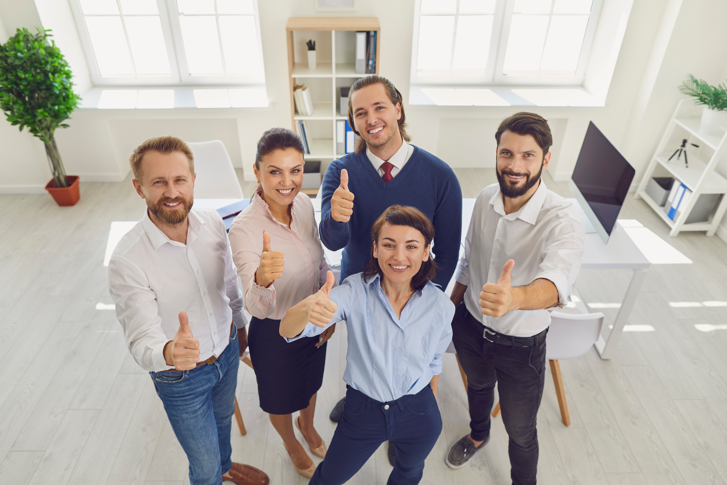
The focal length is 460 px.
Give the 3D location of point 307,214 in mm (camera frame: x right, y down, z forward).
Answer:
(-223, -113, 1844)

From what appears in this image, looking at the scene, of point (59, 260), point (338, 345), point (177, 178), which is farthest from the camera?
point (59, 260)

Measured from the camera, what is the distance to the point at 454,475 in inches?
91.0

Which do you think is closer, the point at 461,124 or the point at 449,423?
the point at 449,423

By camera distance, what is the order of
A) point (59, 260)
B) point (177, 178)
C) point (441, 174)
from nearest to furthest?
point (177, 178) → point (441, 174) → point (59, 260)

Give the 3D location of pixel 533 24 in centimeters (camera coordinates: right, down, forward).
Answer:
(169, -216, 459)

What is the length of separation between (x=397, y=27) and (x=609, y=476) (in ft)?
12.5

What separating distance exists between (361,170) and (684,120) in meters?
3.87

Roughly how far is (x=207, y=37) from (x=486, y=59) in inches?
112

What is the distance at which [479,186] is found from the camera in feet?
15.9

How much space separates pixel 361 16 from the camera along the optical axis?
13.7ft

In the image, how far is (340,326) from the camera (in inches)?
130

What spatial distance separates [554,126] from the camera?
490cm

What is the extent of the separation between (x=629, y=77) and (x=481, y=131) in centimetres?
145

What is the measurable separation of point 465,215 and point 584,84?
295cm

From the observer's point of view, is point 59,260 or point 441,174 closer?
point 441,174

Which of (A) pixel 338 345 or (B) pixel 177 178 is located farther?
(A) pixel 338 345

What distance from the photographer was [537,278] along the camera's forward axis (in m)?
1.50

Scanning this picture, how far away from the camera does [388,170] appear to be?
74.0 inches

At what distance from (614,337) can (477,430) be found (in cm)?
116

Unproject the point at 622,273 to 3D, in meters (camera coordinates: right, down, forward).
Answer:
(2.10, 0.25, 3.74)

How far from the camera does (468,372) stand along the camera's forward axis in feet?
6.95

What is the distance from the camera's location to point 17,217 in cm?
427
